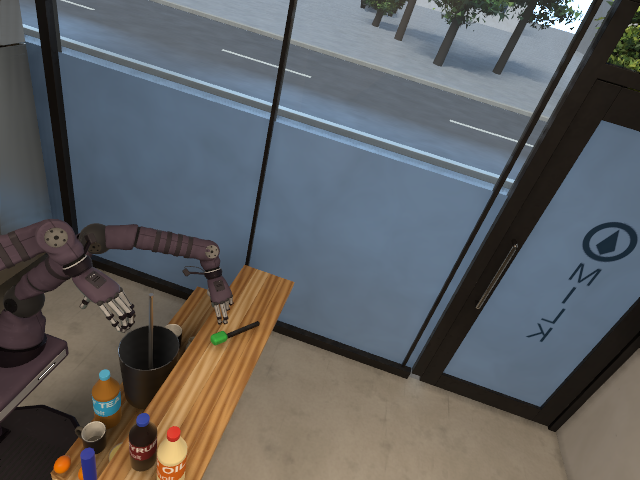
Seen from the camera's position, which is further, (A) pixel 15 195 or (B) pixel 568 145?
(A) pixel 15 195

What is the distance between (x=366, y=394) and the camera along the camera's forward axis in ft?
8.989

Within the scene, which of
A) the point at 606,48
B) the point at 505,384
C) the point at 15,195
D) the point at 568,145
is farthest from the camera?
the point at 505,384

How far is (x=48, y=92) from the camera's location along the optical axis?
2.412 metres

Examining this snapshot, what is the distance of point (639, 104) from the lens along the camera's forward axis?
5.829 ft

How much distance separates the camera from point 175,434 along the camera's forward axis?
101.2 cm

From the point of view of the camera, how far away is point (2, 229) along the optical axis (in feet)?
8.221

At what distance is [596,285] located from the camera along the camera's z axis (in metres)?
2.271

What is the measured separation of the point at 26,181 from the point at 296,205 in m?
1.653

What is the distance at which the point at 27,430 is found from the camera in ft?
6.111

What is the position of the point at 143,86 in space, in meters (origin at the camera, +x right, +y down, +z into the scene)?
(-0.965, -0.839, 2.309)

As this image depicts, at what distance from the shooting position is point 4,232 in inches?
99.50

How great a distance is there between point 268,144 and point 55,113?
1306mm

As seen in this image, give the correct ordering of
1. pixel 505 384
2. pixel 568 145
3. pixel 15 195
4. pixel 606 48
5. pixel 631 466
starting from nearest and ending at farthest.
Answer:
1. pixel 606 48
2. pixel 568 145
3. pixel 631 466
4. pixel 15 195
5. pixel 505 384

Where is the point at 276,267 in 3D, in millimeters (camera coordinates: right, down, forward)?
(-283, 179, 2745)

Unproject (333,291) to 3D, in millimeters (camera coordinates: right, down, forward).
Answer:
(87, 334, 2735)

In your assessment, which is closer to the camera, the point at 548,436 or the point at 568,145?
the point at 568,145

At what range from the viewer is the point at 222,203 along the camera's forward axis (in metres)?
2.585

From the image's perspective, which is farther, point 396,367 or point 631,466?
point 396,367

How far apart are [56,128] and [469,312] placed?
2706 mm

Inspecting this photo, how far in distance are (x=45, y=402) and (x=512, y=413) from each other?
2.848 metres

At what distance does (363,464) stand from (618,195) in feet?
6.269

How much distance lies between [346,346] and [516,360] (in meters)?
1.090
